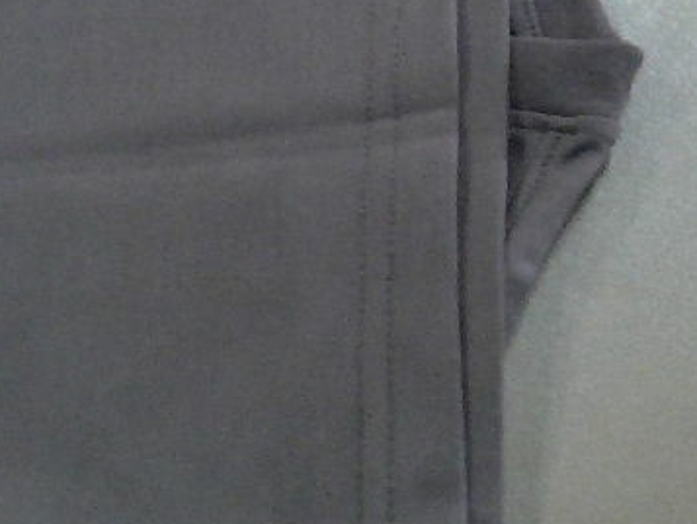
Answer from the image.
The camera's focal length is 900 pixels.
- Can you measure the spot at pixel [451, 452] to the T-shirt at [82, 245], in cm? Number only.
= 9.4
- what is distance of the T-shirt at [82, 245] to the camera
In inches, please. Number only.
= 8.1
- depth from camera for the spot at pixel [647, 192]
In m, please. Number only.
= 0.200
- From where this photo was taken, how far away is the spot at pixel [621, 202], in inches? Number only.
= 7.9
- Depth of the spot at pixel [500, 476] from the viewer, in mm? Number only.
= 185
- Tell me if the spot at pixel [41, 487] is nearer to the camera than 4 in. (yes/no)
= No
